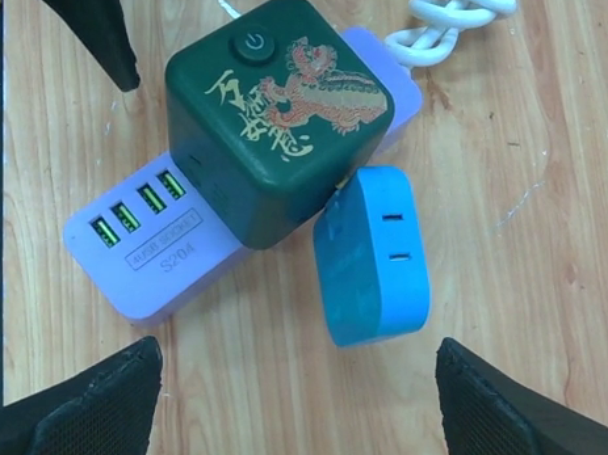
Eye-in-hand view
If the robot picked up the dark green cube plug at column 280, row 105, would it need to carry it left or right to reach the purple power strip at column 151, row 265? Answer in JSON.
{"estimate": "left"}
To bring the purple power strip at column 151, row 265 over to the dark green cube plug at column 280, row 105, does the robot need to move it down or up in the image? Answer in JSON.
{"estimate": "up"}
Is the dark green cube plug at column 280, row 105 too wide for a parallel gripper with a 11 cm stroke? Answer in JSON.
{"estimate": false}
